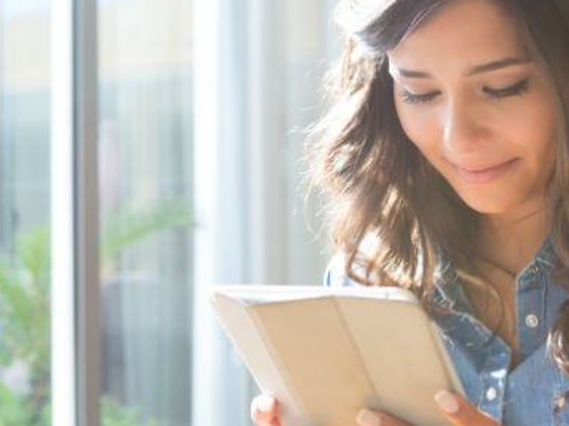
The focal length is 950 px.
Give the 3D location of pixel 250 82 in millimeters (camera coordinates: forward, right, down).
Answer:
(1985, -72, -276)

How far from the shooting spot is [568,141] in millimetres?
840

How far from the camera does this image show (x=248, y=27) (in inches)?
80.0

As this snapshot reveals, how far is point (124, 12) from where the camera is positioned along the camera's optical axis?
215 cm

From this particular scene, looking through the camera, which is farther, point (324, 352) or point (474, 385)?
point (474, 385)

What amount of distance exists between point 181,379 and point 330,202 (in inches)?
45.8

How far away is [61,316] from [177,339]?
49cm

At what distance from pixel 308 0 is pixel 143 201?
61 cm

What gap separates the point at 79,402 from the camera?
5.35ft

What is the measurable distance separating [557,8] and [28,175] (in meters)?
1.50

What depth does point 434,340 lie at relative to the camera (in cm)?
66

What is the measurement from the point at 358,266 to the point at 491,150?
229 millimetres

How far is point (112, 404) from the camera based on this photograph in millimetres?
2095

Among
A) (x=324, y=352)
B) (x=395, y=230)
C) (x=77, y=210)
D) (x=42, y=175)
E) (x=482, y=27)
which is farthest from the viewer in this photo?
(x=42, y=175)

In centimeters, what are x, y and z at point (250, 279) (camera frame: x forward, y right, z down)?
(201, -7, 14)

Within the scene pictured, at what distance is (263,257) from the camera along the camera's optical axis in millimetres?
1935

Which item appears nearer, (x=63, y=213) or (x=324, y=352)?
(x=324, y=352)

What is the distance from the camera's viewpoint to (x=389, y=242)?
1000 mm

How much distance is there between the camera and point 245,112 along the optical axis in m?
2.04

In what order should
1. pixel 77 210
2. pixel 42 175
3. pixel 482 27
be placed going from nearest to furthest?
pixel 482 27 → pixel 77 210 → pixel 42 175

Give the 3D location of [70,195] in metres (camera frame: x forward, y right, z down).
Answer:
(1.61, -0.36, -0.03)

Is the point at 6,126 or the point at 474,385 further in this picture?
the point at 6,126

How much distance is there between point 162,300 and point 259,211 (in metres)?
0.37
